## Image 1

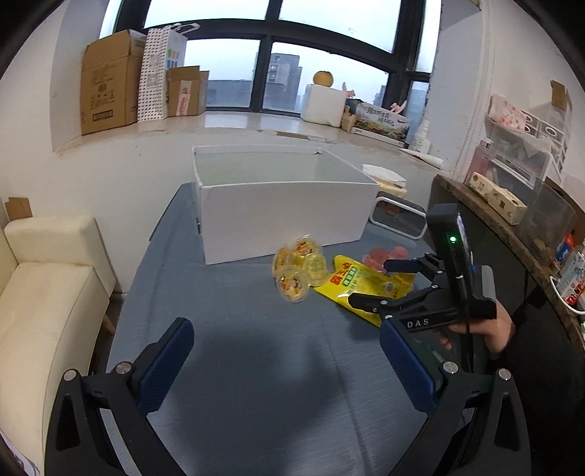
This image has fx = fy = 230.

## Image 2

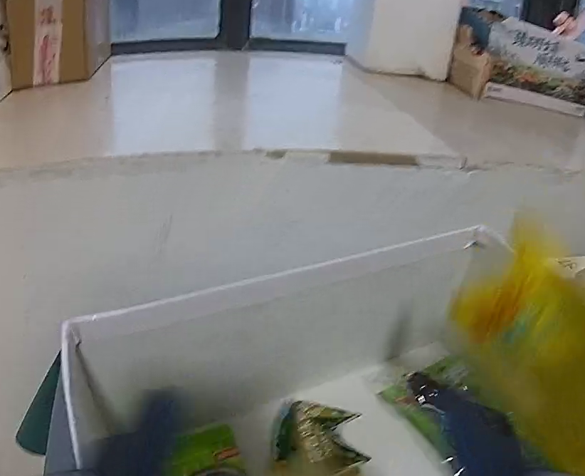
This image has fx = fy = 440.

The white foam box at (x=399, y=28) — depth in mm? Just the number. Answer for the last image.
667
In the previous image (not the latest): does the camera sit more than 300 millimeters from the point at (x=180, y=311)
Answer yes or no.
No.
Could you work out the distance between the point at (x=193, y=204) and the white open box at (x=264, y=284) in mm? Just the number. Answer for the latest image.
158
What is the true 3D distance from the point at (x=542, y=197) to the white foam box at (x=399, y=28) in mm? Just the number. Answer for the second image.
397
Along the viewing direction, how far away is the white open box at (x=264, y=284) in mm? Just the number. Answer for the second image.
236
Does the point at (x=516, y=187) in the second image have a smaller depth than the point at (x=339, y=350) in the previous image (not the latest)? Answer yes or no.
No.
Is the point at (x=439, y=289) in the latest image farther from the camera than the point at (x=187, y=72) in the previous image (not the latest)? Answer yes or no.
No.
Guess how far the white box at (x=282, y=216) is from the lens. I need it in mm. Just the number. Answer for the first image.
307
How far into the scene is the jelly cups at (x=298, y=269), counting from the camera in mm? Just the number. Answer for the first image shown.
277
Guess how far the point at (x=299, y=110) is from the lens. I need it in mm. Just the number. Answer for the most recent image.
470
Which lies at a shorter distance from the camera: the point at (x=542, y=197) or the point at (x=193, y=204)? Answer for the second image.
point at (x=193, y=204)
